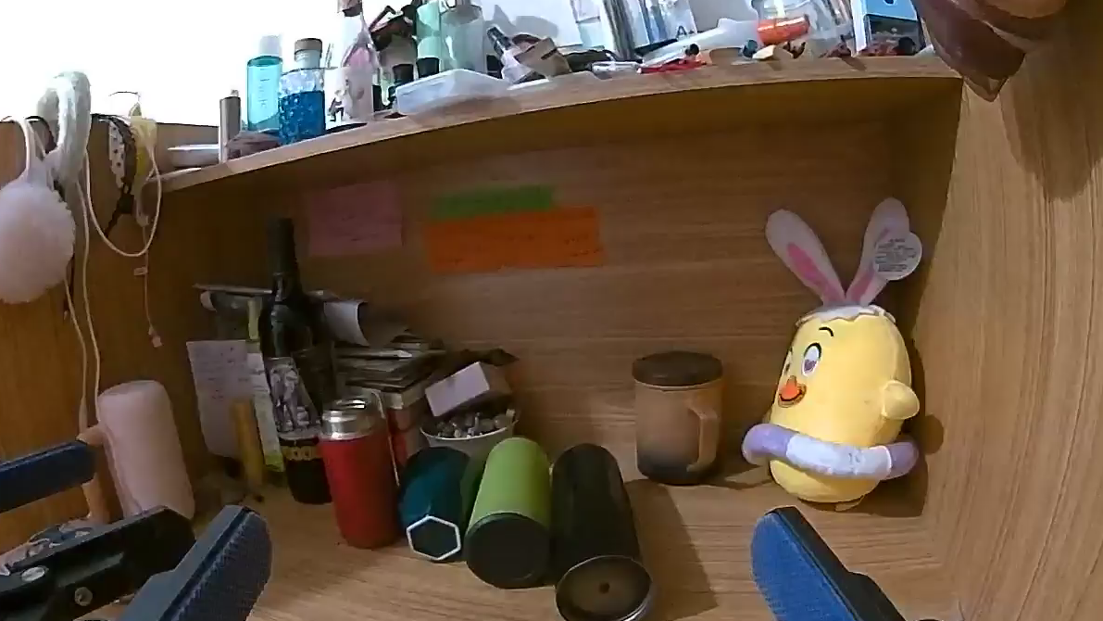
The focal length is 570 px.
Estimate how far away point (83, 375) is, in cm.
48.0
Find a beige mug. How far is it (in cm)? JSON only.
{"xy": [676, 387], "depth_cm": 51.7}
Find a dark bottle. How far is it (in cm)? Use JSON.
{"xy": [290, 325], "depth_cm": 54.4}
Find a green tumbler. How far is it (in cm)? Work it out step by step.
Pixel: (507, 542)
Opposite edges: (471, 513), (550, 513)
Apparent span = 550 - 471 = 79 px
Actual span ≈ 5.9 cm
Depth = focal length * actual span / apparent span = 570 * 5.9 / 79 = 42.6 cm
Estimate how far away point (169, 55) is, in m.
0.77
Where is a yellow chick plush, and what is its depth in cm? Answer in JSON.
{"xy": [841, 404], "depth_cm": 40.8}
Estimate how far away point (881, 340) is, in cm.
40.1
